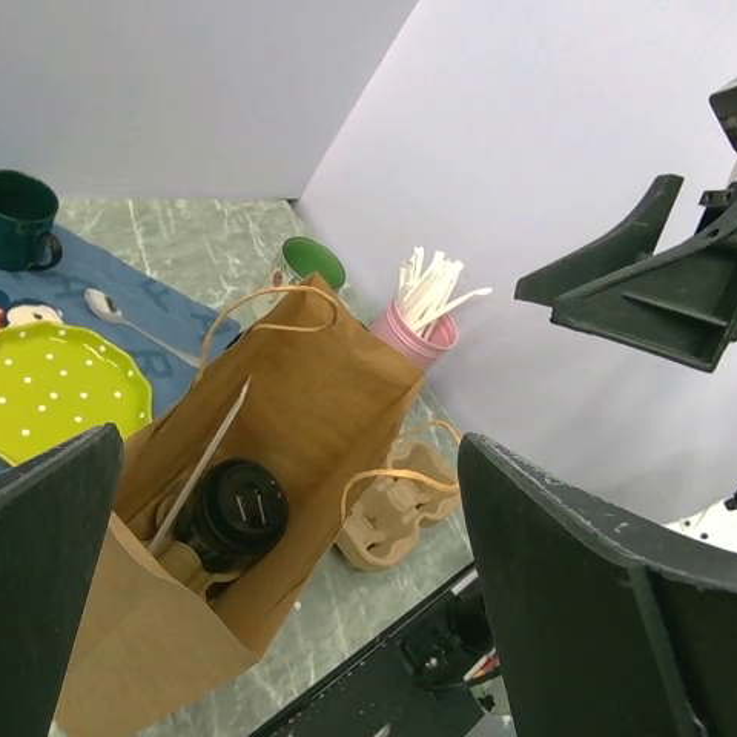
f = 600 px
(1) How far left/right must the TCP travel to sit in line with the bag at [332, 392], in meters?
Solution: Right: 0.021 m.
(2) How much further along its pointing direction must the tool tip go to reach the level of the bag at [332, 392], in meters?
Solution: 0.233 m.
